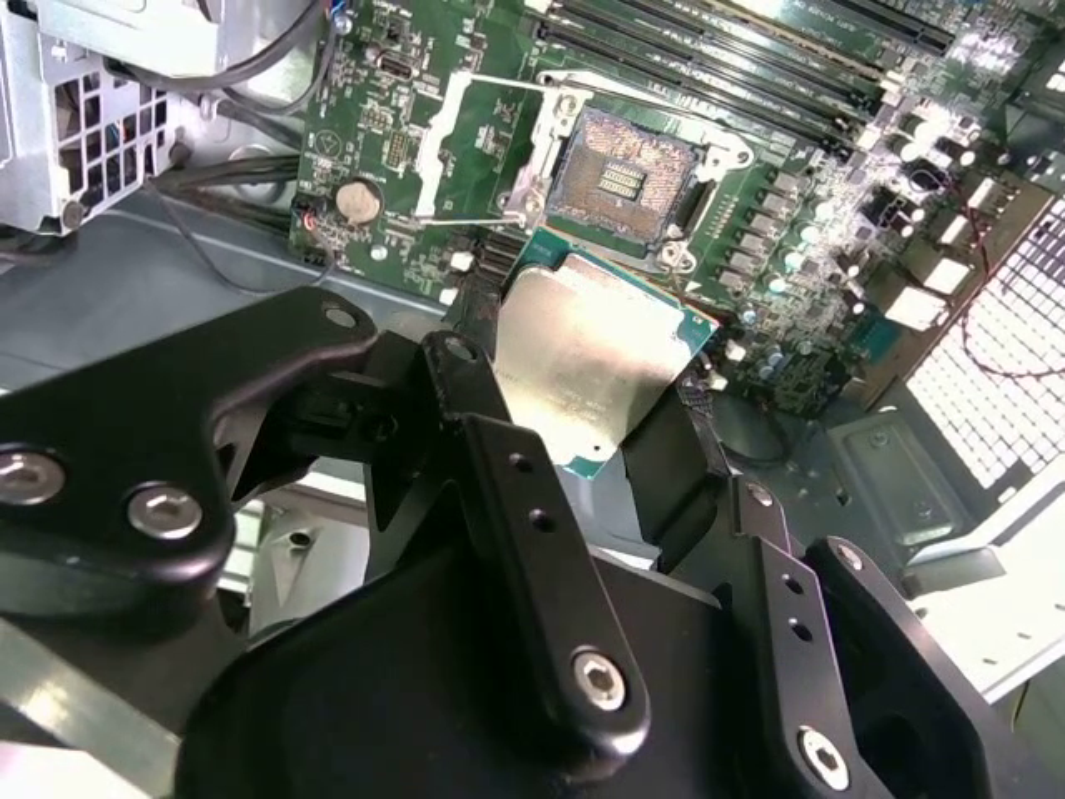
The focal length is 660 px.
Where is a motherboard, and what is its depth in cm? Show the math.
Position in the image: (759, 153)
Opposite edges: (317, 208), (1002, 208)
Apparent span = 1002 − 317 = 685 px
Real span ≈ 31.4 cm
Distance from the camera = focal length × real span / apparent span = 660 × 31.4 / 685 = 30.3 cm
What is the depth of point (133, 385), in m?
0.07
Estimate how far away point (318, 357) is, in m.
0.10
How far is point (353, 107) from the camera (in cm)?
28.9
